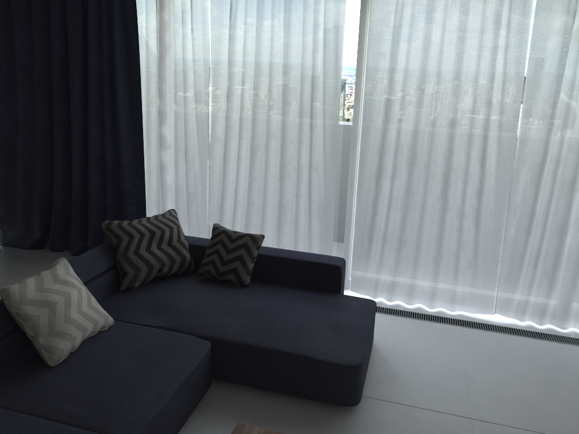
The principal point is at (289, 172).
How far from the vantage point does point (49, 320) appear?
252 cm

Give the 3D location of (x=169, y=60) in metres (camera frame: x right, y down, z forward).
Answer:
(-1.02, -0.96, 4.26)

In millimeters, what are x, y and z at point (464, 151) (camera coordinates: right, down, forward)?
(1293, -153, 3689)

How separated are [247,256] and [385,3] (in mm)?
2078

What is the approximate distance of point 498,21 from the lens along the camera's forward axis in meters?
3.42

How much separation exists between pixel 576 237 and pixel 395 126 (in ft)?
4.97

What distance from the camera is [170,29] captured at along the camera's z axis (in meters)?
4.21

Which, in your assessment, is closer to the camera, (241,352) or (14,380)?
(14,380)

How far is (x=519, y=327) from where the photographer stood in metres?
3.74

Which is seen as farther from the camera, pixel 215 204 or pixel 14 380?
pixel 215 204

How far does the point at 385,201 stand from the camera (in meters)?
3.93

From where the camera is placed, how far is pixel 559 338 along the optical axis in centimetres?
362

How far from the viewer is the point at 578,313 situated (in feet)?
12.2

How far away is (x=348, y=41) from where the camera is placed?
12.8 feet

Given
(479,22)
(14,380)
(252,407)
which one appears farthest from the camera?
(479,22)

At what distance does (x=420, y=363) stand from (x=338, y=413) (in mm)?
768

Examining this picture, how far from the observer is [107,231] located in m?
3.40

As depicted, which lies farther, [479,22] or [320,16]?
[320,16]

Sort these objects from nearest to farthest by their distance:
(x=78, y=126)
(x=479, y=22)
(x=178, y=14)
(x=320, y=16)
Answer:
(x=479, y=22) < (x=320, y=16) < (x=178, y=14) < (x=78, y=126)

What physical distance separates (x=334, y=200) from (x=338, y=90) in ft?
2.92

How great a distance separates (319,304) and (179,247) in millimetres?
1086

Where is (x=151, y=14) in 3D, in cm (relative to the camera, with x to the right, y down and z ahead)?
(-116, -133, 421)

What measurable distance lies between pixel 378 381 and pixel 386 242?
3.94 feet
